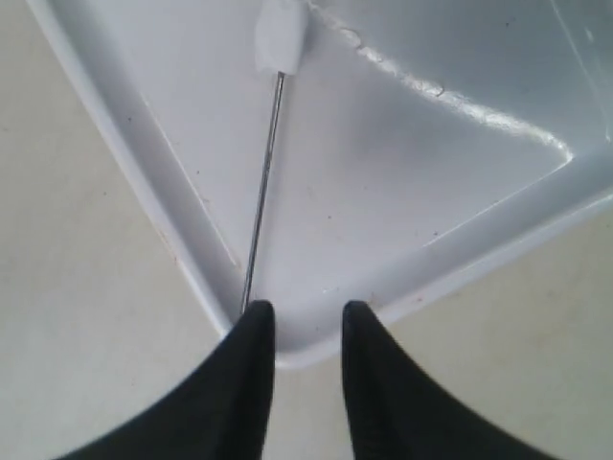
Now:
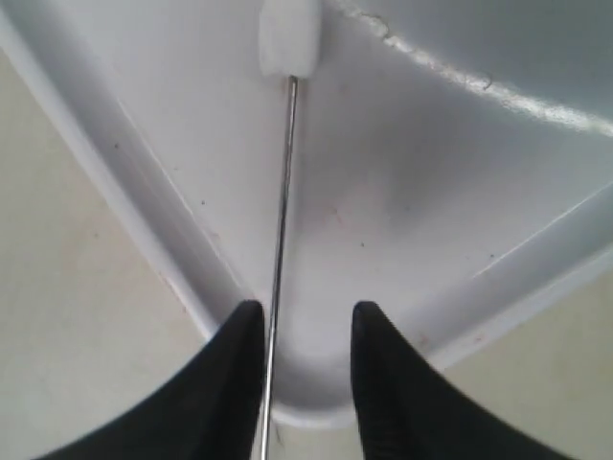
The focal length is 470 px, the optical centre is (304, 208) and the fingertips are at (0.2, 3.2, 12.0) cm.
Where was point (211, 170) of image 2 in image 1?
[207, 146]
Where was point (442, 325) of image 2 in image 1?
[390, 287]
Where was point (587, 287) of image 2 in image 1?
[514, 264]
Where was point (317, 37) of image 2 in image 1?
[302, 42]
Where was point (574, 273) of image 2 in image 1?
[502, 251]
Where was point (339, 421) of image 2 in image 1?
[307, 360]
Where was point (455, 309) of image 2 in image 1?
[402, 274]
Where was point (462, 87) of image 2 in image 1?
[418, 93]
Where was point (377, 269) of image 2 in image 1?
[340, 240]
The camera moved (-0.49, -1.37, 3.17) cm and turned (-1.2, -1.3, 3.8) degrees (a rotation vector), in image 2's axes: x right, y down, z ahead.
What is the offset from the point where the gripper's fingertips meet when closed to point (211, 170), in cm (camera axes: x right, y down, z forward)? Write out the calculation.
In image 1: (207, 146)
Lens distortion: small
Without the rotation = (207, 146) rotated by (1.2, 1.3, -3.8) degrees = (214, 142)
Disparity in y = 142 - 170 = -28 px
Pixels from centre = 142 - 208 = -66 px
Depth = (focal length · move down - pixels from centre · move ahead) / disparity = (470 · (-1.37) - (-66) · 3.17) / (-28) = (-643.9 - (-209.22)) / (-28) = -434.68 / (-28) = 15.5 cm
Right of the camera = (x - centre x) · depth / focal length = (211 - 304) · 15.5 / 470 = -3.1 cm
Down from the camera = (y - centre y) · depth / focal length = (170 - 208) · 15.5 / 470 = -1.3 cm
Offset = (right, down, depth) - fingertips = (-3.1, -1.3, 15.5) - (0.2, 3.2, 12.0) = (-3.3, -4.5, 3.5) cm
Between the fingers? no
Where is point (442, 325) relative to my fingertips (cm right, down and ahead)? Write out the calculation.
In image 1: (390, 287)
Lens distortion: small
Without the rotation = (390, 287) rotated by (1.2, 1.3, -3.8) degrees = (406, 271)
Disparity in y = 271 - 325 = -54 px
Pixels from centre = 271 - 208 = 63 px
Depth = (focal length · move down - pixels from centre · move ahead) / disparity = (470 · (-1.37) - 63 · 3.17) / (-54) = (-643.9 - 199.71) / (-54) = -843.61 / (-54) = 15.6 cm
Right of the camera = (x - centre x) · depth / focal length = (442 - 304) · 15.6 / 470 = 4.6 cm
Down from the camera = (y - centre y) · depth / focal length = (325 - 208) · 15.6 / 470 = 3.9 cm
Offset = (right, down, depth) - fingertips = (4.6, 3.9, 15.6) - (0.2, 3.2, 12.0) = (4.4, 0.7, 3.6) cm
Between the fingers? no
